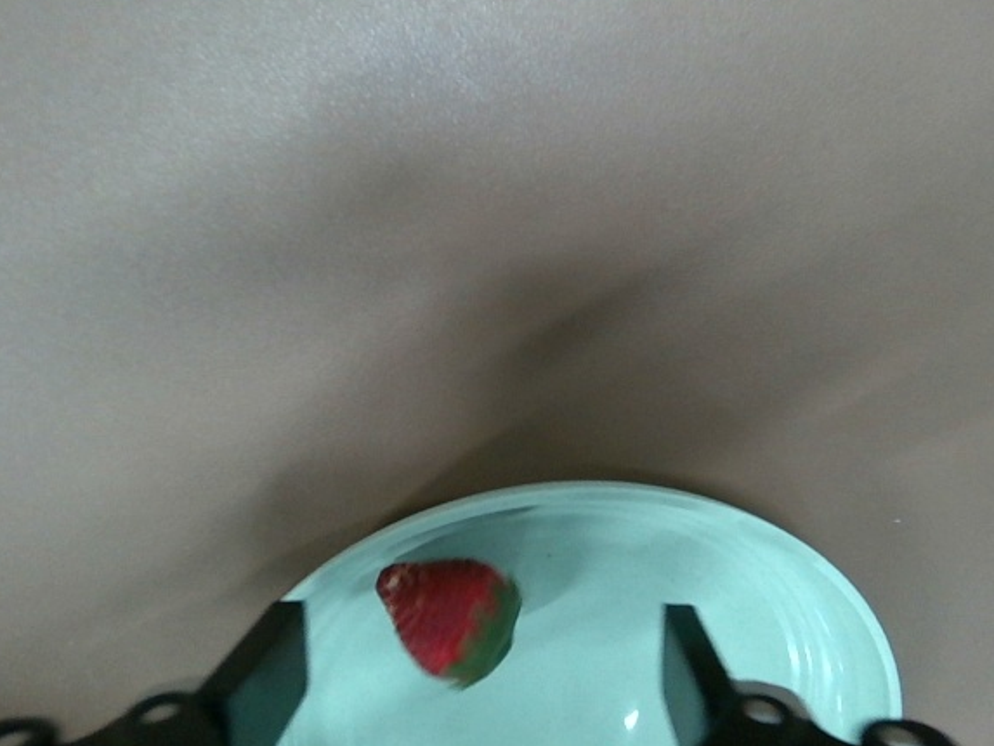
Q1. The red strawberry at <450, 606> wider than 0.062 m? Write 1 for yes and 0 for no.
A1. 0

Q2. With respect to the plate at <597, 552>, what is the relative position of the red strawberry at <450, 606> along the camera's left/right, up/down and forward/back axes?
A2. left 0.038 m; down 0.010 m; back 0.012 m

